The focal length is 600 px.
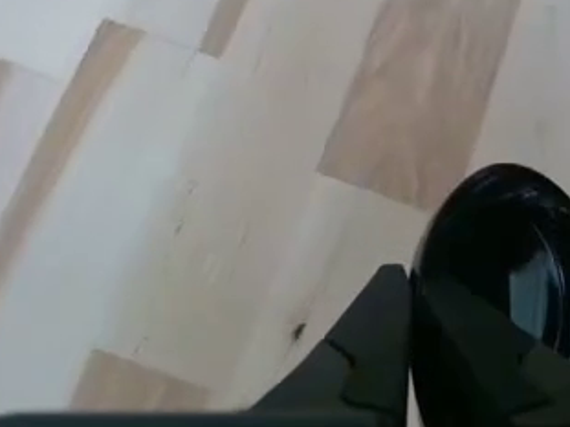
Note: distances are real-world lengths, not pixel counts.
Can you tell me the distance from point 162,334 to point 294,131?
75 mm

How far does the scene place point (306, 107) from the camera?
19.7 centimetres

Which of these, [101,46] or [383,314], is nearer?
[383,314]

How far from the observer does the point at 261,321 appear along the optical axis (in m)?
0.185

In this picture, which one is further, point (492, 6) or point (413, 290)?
point (492, 6)

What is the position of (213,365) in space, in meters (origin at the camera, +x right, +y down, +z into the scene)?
(-0.021, 0.045, 0.183)

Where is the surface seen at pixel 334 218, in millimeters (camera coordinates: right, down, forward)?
(16, 2, 189)

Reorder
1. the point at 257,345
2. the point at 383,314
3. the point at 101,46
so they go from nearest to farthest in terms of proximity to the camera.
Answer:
1. the point at 383,314
2. the point at 257,345
3. the point at 101,46

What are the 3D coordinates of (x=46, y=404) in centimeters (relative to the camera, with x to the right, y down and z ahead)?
(-6.9, 5.5, 18.5)

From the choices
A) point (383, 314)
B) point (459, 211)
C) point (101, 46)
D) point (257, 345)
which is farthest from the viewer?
point (101, 46)

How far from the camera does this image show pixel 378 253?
0.186 m

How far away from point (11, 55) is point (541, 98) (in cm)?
17.9

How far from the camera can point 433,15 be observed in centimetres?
20.1

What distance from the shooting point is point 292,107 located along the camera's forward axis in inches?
7.79

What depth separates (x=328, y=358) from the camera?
2.81 inches

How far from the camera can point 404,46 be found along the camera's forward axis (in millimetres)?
199

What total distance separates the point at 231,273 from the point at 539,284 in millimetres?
98

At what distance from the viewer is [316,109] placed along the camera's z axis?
0.197 meters

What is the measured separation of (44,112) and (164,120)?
0.039 metres

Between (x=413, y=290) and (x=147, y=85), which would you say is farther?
(x=147, y=85)

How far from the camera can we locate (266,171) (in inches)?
7.63

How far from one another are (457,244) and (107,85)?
138 millimetres
